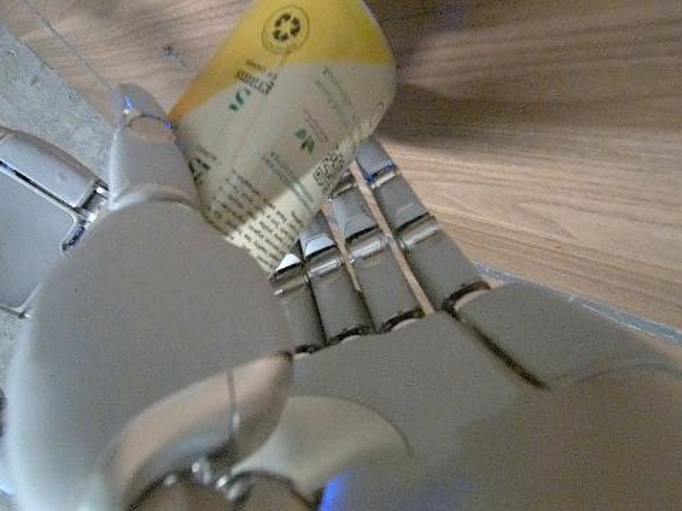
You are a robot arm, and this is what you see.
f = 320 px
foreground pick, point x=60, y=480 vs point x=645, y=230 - Point x=60, y=480
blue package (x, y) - Not visible
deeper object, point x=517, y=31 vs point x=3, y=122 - Point x=3, y=122
